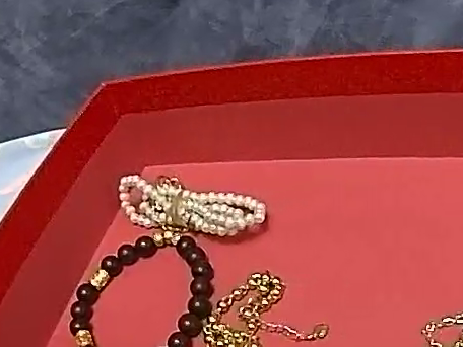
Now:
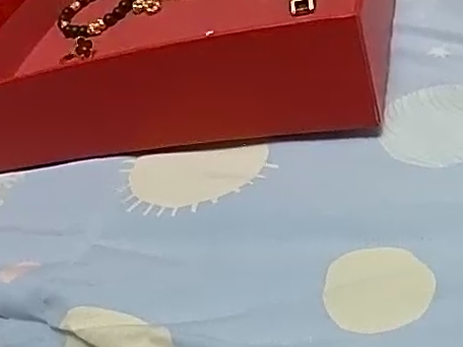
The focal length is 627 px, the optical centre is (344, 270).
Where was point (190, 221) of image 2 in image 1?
out of view
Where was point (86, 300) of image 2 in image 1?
out of view
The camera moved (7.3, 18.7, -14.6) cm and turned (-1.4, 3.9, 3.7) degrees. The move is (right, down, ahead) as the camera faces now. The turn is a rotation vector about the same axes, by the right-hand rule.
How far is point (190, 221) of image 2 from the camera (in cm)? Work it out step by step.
Match in image 1: out of view, so can't triangulate
Depth by eye ≈ 22.5 cm
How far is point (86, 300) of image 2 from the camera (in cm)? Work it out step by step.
Match in image 1: out of view, so can't triangulate
Depth by eye ≈ 20.5 cm
